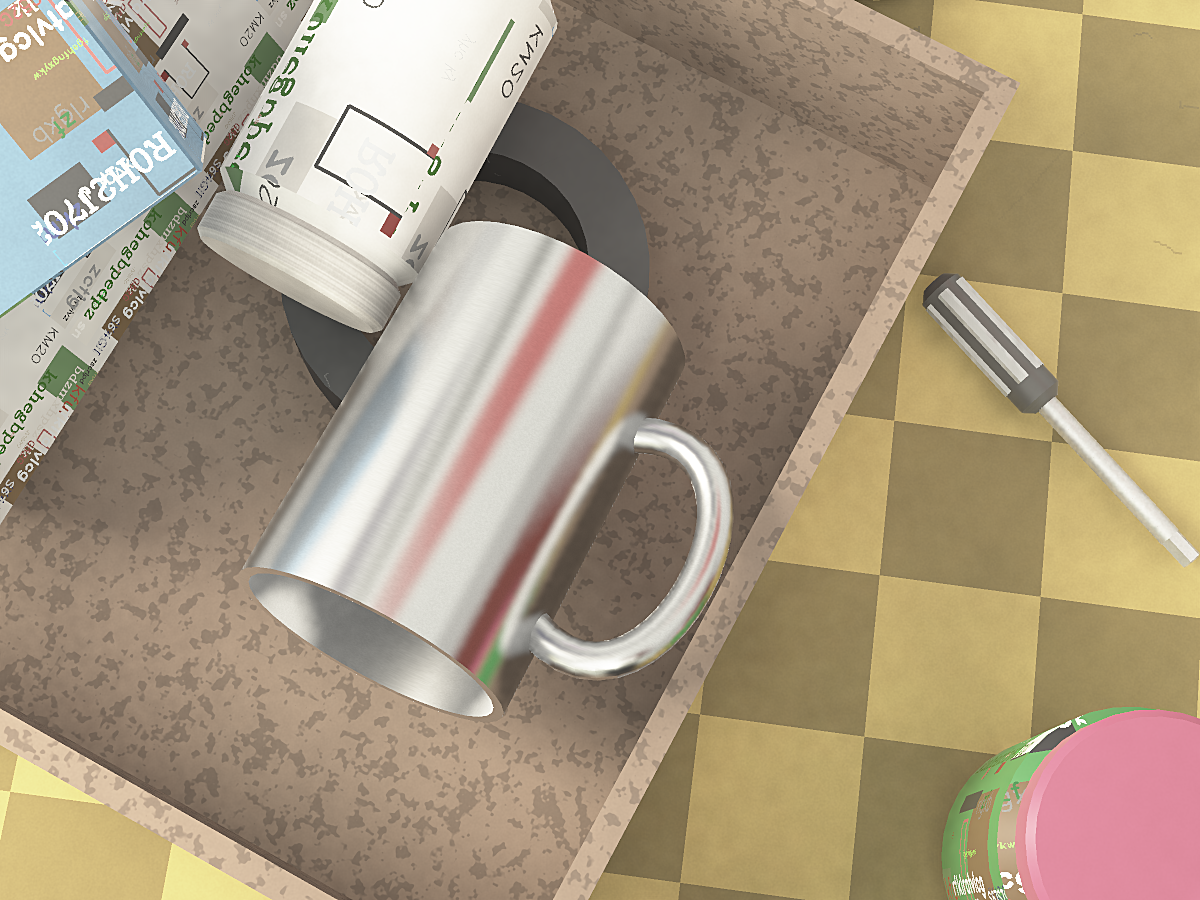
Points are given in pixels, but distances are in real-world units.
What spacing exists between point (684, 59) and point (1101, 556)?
0.209 m

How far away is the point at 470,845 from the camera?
21.95 inches

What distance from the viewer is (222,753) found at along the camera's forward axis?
22.14 inches

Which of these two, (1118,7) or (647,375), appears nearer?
(647,375)

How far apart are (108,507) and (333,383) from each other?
81 millimetres

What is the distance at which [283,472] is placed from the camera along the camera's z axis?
0.585 metres

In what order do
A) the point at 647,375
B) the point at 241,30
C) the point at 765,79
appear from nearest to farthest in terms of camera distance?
the point at 647,375
the point at 241,30
the point at 765,79

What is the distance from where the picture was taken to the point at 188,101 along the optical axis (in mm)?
556

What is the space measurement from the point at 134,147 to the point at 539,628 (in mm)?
158

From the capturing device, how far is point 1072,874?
1.534 feet

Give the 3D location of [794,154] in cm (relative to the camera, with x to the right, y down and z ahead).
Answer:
(6.3, -9.6, 61.7)

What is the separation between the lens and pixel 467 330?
48.9 cm

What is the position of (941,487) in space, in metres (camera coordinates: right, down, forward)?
(0.107, 0.012, 0.593)

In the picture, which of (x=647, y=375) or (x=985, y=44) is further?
(x=985, y=44)

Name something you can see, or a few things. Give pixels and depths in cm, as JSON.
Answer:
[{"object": "jar", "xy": [370, 145], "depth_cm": 51.7}, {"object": "screwdriver", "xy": [1038, 395], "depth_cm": 58.6}]

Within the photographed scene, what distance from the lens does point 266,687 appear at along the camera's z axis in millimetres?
568

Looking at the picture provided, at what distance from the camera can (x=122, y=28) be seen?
20.15 inches

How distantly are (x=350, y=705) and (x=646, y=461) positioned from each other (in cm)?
11.7
